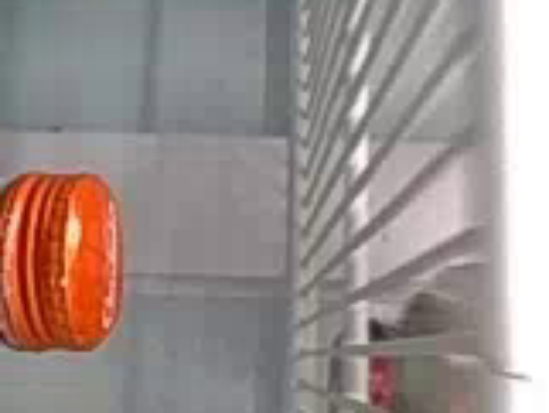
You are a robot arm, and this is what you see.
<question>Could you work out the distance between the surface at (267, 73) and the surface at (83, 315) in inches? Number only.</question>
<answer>13.7</answer>
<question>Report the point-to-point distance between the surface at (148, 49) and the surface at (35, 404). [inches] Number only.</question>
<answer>9.1</answer>
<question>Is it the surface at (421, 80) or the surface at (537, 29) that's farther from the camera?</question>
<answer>surface at (421, 80)</answer>
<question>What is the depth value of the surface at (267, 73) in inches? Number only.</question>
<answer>18.8</answer>
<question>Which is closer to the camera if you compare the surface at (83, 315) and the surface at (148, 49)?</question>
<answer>surface at (83, 315)</answer>
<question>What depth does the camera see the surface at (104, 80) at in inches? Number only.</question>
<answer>18.4</answer>
